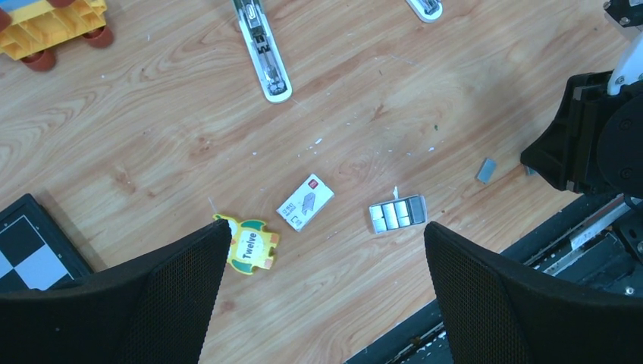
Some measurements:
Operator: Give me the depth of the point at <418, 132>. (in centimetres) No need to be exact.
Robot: Roughly 37 centimetres.
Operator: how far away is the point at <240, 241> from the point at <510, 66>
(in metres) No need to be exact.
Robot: ~0.36 metres
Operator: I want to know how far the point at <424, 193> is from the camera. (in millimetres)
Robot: It's roughly 360 millimetres from the lens.
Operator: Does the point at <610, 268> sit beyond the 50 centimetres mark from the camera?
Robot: No.
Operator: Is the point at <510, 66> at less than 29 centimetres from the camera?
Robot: No.
